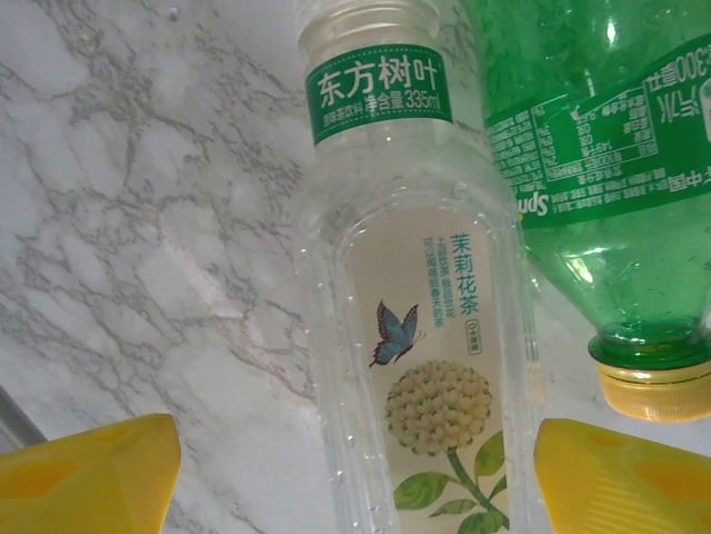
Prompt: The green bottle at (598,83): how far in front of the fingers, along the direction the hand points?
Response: 0.030 m ahead.

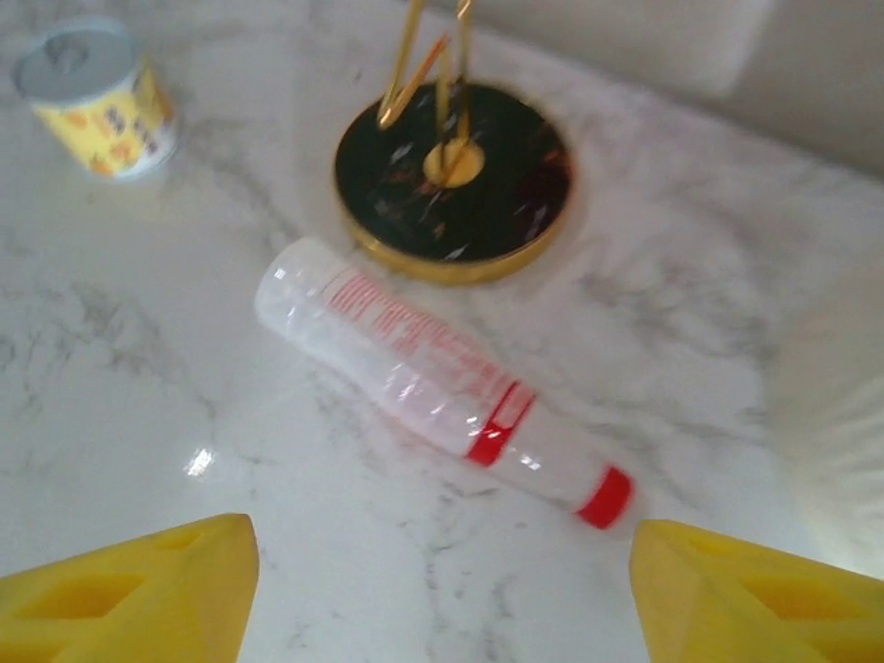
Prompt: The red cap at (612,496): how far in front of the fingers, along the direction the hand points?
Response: 0.127 m ahead.

